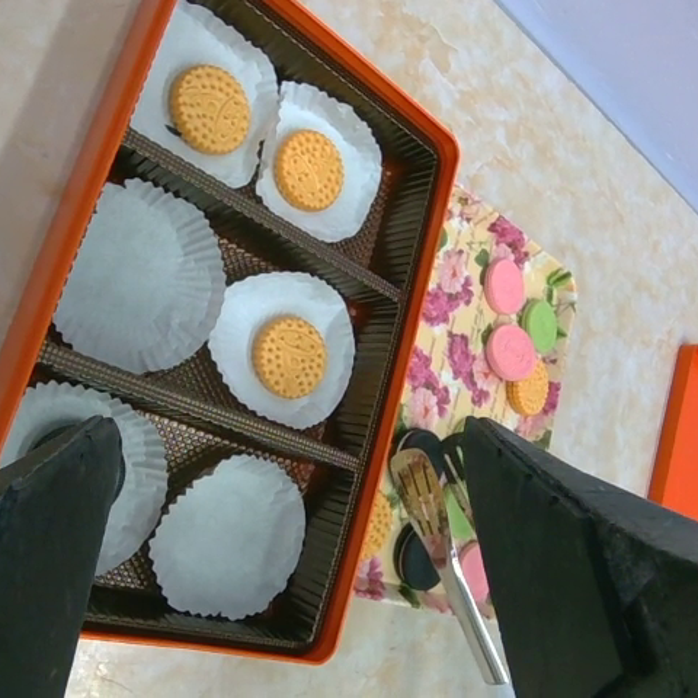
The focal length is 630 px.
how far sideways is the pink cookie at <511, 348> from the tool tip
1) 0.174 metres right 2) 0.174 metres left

1

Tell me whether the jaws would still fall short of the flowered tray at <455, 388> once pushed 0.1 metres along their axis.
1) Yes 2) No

1

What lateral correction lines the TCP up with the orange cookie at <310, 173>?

0.013 metres right

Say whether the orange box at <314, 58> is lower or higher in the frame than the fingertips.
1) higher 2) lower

1

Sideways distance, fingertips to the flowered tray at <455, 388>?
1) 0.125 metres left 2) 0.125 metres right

2

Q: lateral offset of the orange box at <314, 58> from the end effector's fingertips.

0.014 metres right

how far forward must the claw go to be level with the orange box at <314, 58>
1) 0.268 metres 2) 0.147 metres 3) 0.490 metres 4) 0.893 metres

1

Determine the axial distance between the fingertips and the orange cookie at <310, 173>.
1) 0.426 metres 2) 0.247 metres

2

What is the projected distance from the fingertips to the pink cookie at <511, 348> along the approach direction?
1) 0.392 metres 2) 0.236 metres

2

